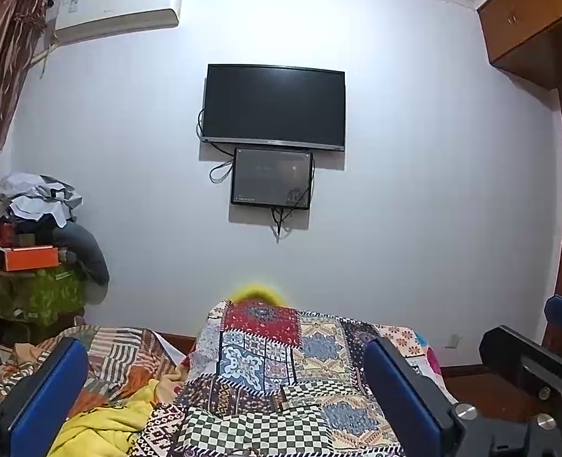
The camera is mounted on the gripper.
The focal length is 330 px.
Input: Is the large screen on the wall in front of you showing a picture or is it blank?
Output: The large screen is blank and dark.
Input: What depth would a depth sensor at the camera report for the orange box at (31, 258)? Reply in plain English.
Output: The distance between the camera and the orange box at (31, 258) comes out to 1.23m.
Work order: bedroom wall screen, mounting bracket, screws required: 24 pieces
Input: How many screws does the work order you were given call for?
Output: The work order calls for 24 screws.
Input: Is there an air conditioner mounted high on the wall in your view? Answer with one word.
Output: Yes
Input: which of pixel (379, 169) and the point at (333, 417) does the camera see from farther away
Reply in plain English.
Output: Measured from the camera, the farther of pixel (379, 169) and the point at (333, 417) is pixel (379, 169).
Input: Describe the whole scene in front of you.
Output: You are facing a pale wall in a room, with a dark screen mounted on it and a smaller dark panel below. In front of the wall are a patchwork cover, a yellow cloth and other patterned fabrics, with a pile of belongings on the left. A white unit hangs at the top left, a brown wooden cabinet is at the top right, and parts of your gripper show at the lower edges.
